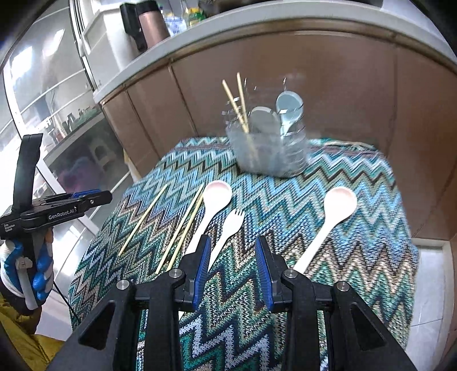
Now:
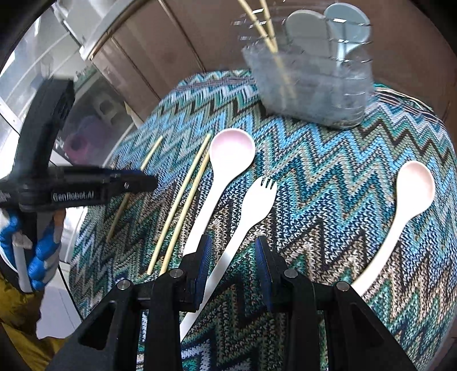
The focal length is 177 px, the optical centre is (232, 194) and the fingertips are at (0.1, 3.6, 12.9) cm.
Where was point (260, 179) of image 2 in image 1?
[234, 210]
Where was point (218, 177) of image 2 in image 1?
[208, 210]
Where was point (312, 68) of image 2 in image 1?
[267, 141]
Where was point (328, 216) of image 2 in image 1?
[276, 228]
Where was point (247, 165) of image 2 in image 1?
[227, 203]
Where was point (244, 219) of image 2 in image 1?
[224, 233]
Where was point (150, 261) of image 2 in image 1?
[157, 265]
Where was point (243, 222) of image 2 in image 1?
[223, 235]
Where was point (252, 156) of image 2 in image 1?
[230, 198]
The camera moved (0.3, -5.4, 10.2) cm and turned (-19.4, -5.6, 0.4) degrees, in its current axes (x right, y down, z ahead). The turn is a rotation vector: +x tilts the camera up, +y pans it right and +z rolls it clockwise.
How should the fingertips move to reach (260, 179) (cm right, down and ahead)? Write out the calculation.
Same point in image 1: (234, 210)
Lens distortion: small
Without the rotation = (234, 210) rotated by (19.4, 5.6, -0.4) degrees = (252, 149)
Shift in y = 149 − 179 = -30 px
Pixels from centre = 149 − 194 = -45 px
Depth = (focal length × move down − pixels from centre × move ahead) / shift = (177 × (-5.4) − (-45) × 10.2) / (-30) = (-955.8 − (-459)) / (-30) = -496.8 / (-30) = 16.6 cm
Right of the camera = (x − centre x) × depth / focal length = (260 − 232) × 16.6 / 177 = 2.6 cm
Down from the camera = (y − centre y) × depth / focal length = (179 − 194) × 16.6 / 177 = -1.4 cm
Offset = (right, down, depth) − fingertips = (2.6, -1.4, 16.6) − (0.1, 3.6, 12.9) = (2.5, -5.0, 3.7) cm
Between the fingers? no
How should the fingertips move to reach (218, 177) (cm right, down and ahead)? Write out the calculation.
Same point in image 1: (208, 210)
Lens distortion: small
Without the rotation = (208, 210) rotated by (19.4, 5.6, -0.4) degrees = (225, 149)
Shift in y = 149 − 177 = -28 px
Pixels from centre = 149 − 194 = -45 px
Depth = (focal length × move down − pixels from centre × move ahead) / shift = (177 × (-5.4) − (-45) × 10.2) / (-28) = (-955.8 − (-459)) / (-28) = -496.8 / (-28) = 17.7 cm
Right of the camera = (x − centre x) × depth / focal length = (218 − 232) × 17.7 / 177 = -1.4 cm
Down from the camera = (y − centre y) × depth / focal length = (177 − 194) × 17.7 / 177 = -1.7 cm
Offset = (right, down, depth) − fingertips = (-1.4, -1.7, 17.7) − (0.1, 3.6, 12.9) = (-1.5, -5.3, 4.8) cm
Between the fingers? no
